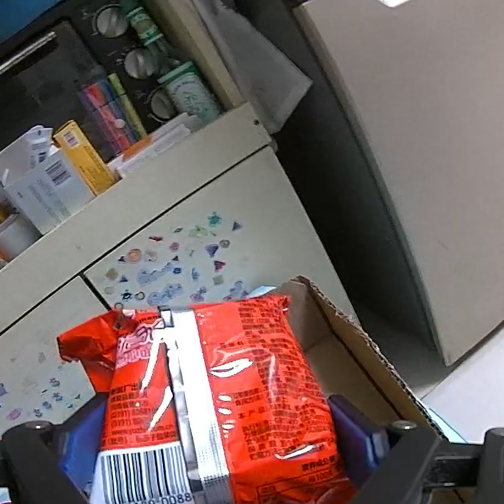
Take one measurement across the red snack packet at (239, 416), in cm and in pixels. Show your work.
Actual size ≈ 6.0 cm
Edges: (103, 429), (328, 408)
Apparent size = √((328 - 103)² + (429 - 408)²) = 226 px
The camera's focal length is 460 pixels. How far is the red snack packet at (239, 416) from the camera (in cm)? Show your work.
Depth = focal length · actual size / apparent size = 460 · 6.0 / 226 = 12.2 cm
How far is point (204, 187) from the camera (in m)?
0.50
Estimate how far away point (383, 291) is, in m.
0.68
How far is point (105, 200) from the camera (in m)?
0.48
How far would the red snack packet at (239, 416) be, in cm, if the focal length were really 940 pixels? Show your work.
Depth = focal length · actual size / apparent size = 940 · 6.0 / 226 = 25.0 cm
